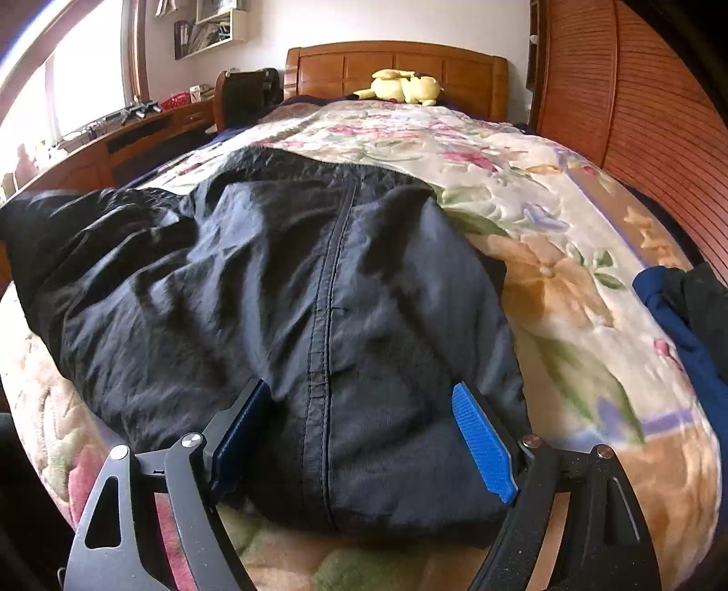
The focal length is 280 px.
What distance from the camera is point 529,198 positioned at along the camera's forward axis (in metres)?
0.416

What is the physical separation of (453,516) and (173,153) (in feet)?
6.374

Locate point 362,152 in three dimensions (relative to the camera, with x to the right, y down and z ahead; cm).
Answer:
(0.3, -36.6, 60.9)

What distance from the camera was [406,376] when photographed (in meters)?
0.119

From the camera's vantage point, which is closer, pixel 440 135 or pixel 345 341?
pixel 345 341

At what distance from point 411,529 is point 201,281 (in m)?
0.171

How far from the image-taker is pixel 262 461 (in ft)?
0.304

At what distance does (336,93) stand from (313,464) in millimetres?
1929

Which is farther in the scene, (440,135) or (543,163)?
(440,135)

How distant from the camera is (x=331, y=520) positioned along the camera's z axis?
0.082m

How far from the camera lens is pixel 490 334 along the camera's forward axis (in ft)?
0.435

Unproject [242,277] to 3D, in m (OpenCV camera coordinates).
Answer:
(-0.069, -0.017, 0.156)

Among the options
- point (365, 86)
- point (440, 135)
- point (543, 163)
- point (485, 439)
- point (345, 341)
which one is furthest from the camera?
point (365, 86)

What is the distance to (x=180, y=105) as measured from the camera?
47.70 inches

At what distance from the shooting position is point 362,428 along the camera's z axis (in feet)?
0.337

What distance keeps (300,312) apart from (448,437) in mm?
89

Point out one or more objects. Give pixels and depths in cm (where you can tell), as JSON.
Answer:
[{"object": "yellow plush toy", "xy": [405, 87], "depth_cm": 116.9}, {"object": "dark garment", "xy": [282, 291], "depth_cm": 14.8}, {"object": "headboard", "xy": [396, 59]}]

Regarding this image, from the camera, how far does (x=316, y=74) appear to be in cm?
136.0
